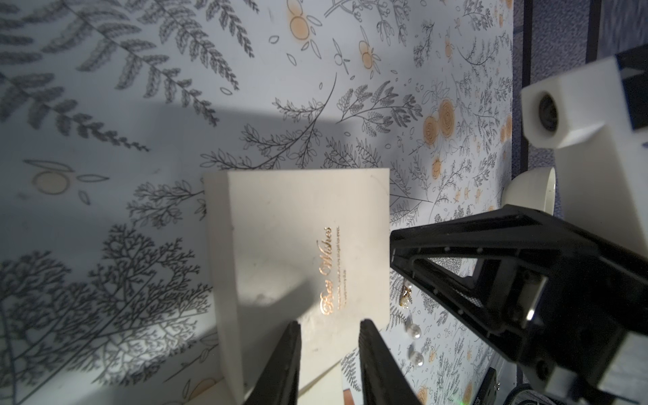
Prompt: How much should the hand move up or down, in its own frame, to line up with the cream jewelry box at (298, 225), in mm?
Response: 37 up

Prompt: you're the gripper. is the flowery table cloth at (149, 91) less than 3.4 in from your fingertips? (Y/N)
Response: N

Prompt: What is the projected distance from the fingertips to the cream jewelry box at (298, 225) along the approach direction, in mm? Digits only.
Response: 18

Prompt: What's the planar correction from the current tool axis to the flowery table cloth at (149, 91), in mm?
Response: 69 left, 84 up

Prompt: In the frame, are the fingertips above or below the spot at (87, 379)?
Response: above

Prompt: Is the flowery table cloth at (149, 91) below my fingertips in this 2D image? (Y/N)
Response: N

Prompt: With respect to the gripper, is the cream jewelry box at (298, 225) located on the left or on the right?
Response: left

